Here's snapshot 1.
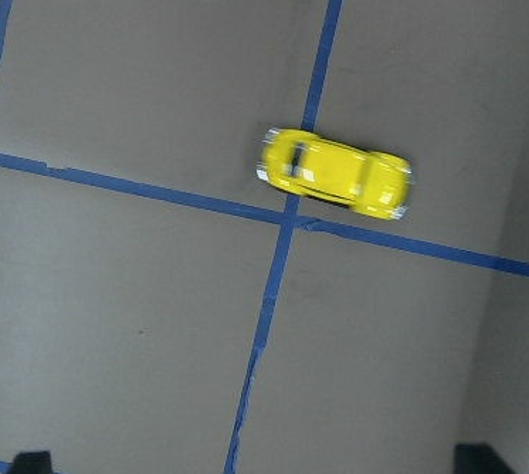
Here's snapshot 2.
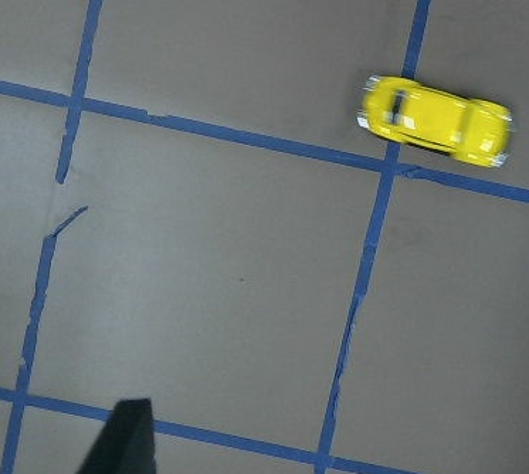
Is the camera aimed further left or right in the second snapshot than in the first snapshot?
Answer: left
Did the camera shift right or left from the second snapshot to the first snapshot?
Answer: right
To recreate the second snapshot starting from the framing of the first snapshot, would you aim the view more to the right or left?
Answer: left
